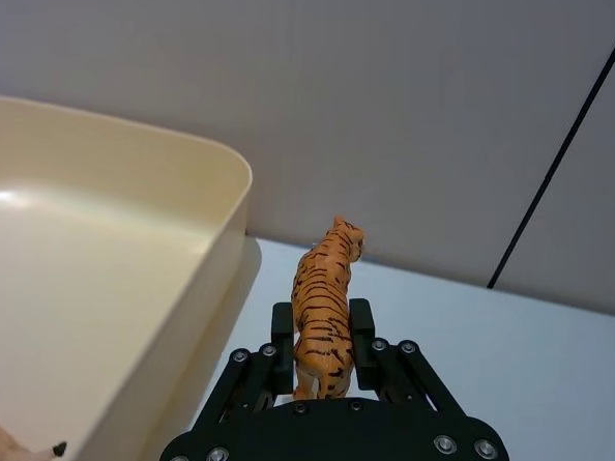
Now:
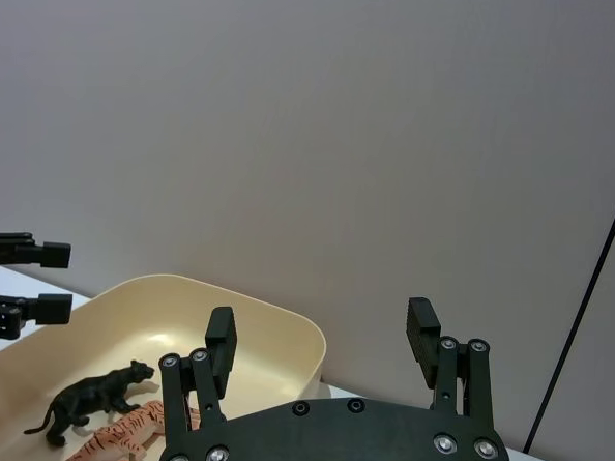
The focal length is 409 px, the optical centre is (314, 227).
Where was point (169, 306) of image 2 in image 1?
[9, 148]
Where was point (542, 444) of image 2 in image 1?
[508, 279]
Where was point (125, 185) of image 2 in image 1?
out of view
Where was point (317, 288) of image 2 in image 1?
[233, 100]
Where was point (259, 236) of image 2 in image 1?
[135, 19]
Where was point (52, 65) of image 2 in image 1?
out of view
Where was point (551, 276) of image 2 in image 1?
[560, 50]
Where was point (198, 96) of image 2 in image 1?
out of view
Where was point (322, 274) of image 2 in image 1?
[239, 75]
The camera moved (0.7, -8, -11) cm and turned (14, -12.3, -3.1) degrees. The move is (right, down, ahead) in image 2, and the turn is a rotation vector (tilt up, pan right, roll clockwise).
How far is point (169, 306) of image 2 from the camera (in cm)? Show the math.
In image 1: (9, 148)
Lens distortion: small
With the camera's turn undone = (9, 148) rotated by (-14, 12.3, 3.1) degrees = (134, 241)
Disparity in y = 241 - 306 = -65 px
Pixels from centre = 241 - 227 = 14 px
Depth = (focal length * move down - pixels from centre * move ahead) / disparity = (409 * (-8) - 14 * (-11)) / (-65) = (-3272 - (-154)) / (-65) = -3118 / (-65) = 48.0 cm
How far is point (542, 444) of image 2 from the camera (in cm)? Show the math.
In image 1: (508, 279)
Lens distortion: small
With the camera's turn undone = (508, 279) rotated by (-14, 12.3, 3.1) degrees = (644, 419)
Disparity in x = 644 - 542 = 102 px
Pixels from centre = 644 - 314 = 330 px
Depth = (focal length * move right - pixels from centre * move ahead) / disparity = (409 * 0.7 - 330 * (-11)) / 102 = (286.3 - (-3630)) / 102 = 3916.3 / 102 = 38.4 cm
